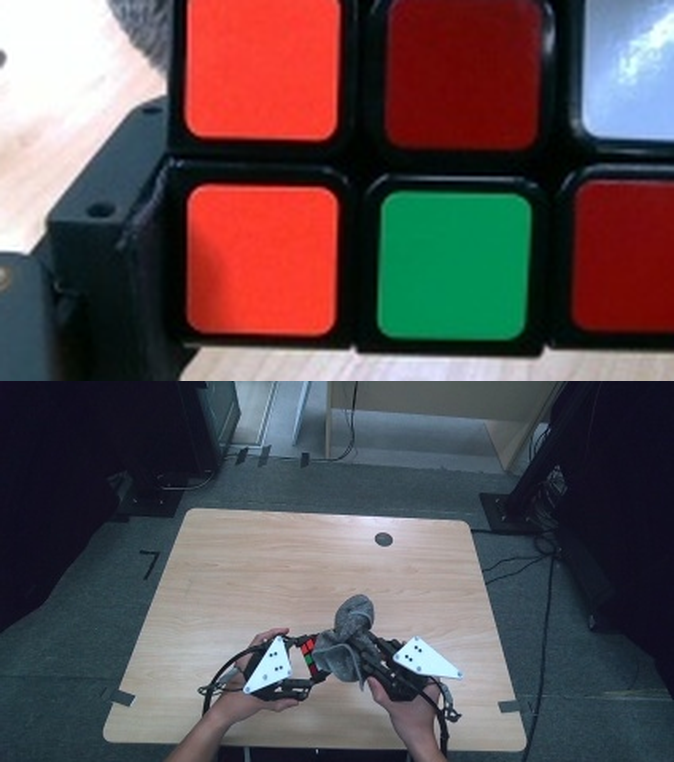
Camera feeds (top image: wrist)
Estimate how far from the lens the point at (362,372) is. Report lengths in meters. Use a full sentence. The point at (362,372) sits 0.245 metres from the camera.
Estimate how far from the lens the cube near (457,56) is. Report lengths in meters. Use a full sentence. The cube near (457,56) sits 0.079 metres from the camera.
Estimate how far from the lens the point at (604,66) is. Report lengths in meters. Use a full sentence. The point at (604,66) sits 0.080 metres from the camera.
Estimate how far from the lens the point at (138,133) is. Report lengths in meters. Use a full sentence. The point at (138,133) sits 0.093 metres from the camera.
Estimate how far from the lens the point at (474,192) is. Report lengths in meters. Use a full sentence. The point at (474,192) sits 0.081 metres from the camera.
Estimate how far from the lens the point at (648,264) is. Report lengths in meters. Use a full sentence. The point at (648,264) sits 0.082 metres from the camera.
Distance of the point at (465,59) from the lens (meters)? Use a full sentence. The photo places the point at (465,59) at a depth of 0.079 metres.
